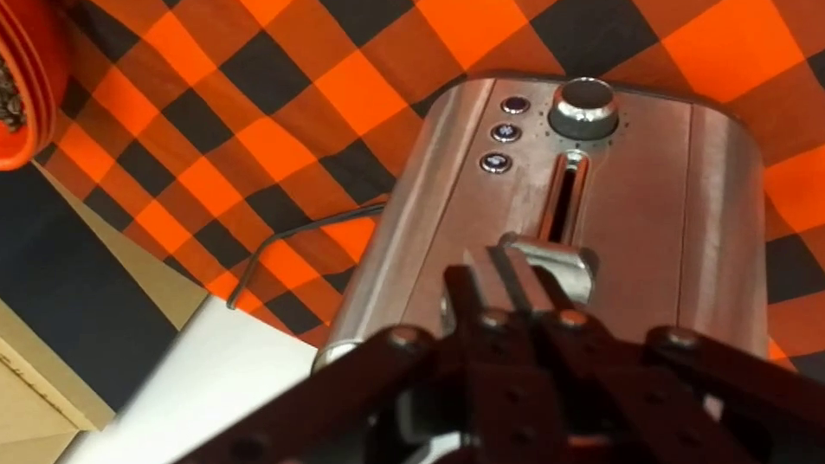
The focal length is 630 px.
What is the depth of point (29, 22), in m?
0.355
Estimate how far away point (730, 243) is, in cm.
22.4
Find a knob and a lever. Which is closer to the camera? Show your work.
Knob: at (584, 111), depth ≈ 25.4 cm
Lever: at (570, 268), depth ≈ 20.3 cm
Comparison: 20.3 < 25.4
Answer: lever
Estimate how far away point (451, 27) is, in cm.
31.0
